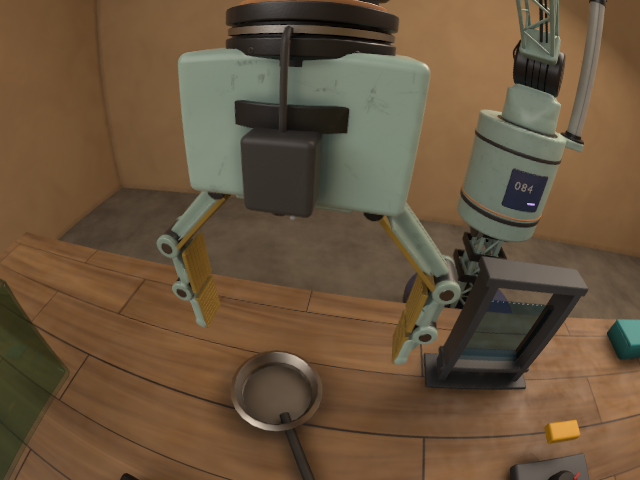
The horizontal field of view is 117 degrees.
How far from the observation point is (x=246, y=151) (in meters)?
0.123

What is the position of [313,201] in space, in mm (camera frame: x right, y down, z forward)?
(-3, -17, 136)

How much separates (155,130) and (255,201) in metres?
2.537

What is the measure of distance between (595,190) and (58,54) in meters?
4.163

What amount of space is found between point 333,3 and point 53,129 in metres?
2.543

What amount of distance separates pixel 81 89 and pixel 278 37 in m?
2.701

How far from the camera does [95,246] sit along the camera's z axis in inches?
70.38

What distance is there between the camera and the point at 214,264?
1.724 m

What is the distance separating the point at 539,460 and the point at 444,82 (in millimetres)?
1942

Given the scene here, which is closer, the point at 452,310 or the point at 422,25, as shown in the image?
the point at 452,310

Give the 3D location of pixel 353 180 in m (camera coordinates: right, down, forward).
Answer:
(0.016, -0.028, 0.145)

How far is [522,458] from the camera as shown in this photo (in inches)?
10.52

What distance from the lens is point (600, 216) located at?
1.878 meters

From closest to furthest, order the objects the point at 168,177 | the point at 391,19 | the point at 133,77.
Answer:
the point at 391,19
the point at 133,77
the point at 168,177

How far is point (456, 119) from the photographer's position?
1.780 meters

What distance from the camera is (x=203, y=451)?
0.932 ft

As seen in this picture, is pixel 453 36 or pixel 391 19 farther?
pixel 453 36

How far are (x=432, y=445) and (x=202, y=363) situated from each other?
1.030 ft

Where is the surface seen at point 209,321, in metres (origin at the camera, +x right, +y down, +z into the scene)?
(-0.107, 0.079, 0.284)

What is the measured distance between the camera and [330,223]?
2.133m

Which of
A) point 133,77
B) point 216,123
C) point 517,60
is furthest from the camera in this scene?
point 133,77

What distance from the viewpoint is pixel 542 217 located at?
2016mm

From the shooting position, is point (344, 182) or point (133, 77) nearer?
point (344, 182)
